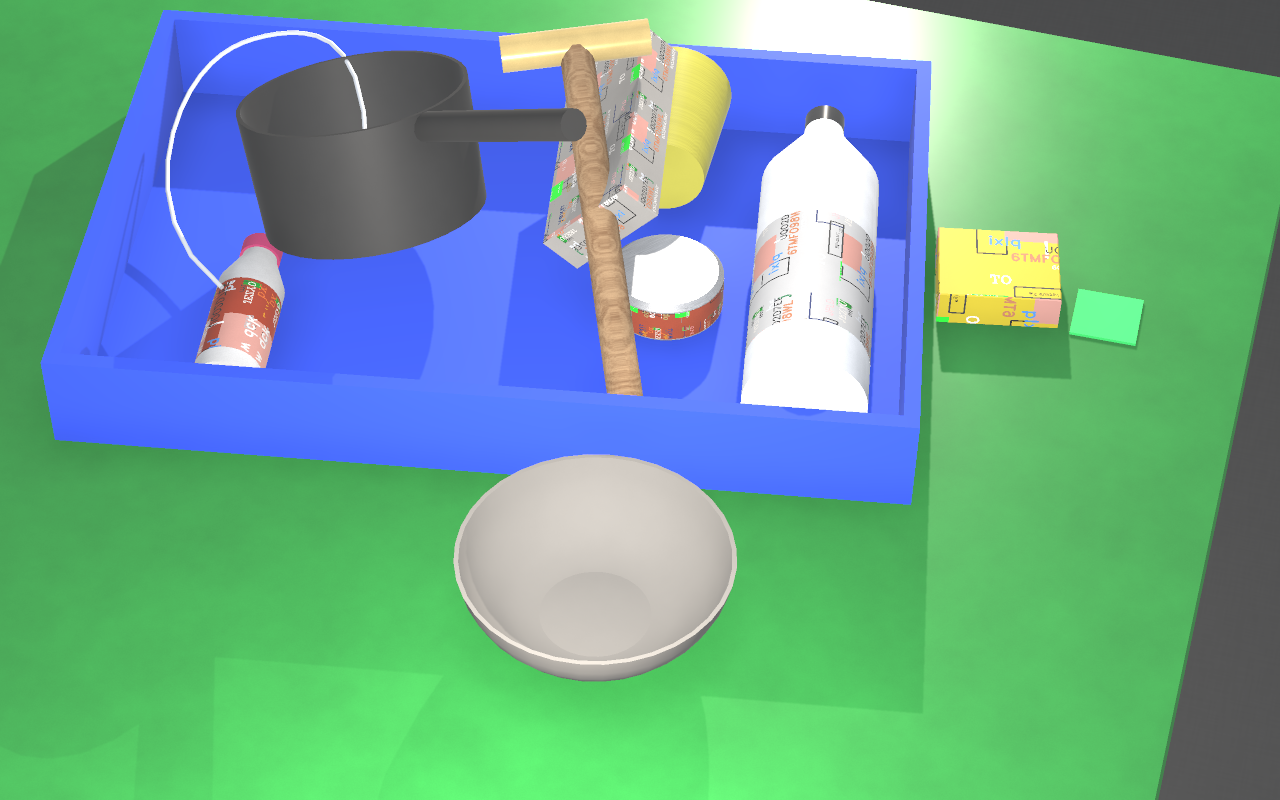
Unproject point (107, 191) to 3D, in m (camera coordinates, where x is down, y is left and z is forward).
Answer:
(-0.152, 0.388, 2.085)

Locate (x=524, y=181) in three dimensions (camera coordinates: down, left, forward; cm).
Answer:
(-16.9, 8.9, 221.0)

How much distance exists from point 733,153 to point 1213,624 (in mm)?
1044

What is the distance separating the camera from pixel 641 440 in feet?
6.417

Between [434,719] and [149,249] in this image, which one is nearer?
[434,719]

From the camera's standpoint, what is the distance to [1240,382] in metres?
2.066

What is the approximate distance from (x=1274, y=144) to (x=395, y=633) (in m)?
0.837

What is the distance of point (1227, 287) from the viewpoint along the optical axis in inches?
84.19

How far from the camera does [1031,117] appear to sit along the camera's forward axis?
2.278 metres

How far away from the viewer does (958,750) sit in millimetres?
1824

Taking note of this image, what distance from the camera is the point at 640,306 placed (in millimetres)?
2064

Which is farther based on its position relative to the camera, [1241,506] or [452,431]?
[1241,506]

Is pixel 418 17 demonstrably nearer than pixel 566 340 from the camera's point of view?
No

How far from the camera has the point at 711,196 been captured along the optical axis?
7.218 feet

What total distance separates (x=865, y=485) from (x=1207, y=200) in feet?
1.407

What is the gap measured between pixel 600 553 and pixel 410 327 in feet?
0.870

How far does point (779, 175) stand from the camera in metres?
2.102
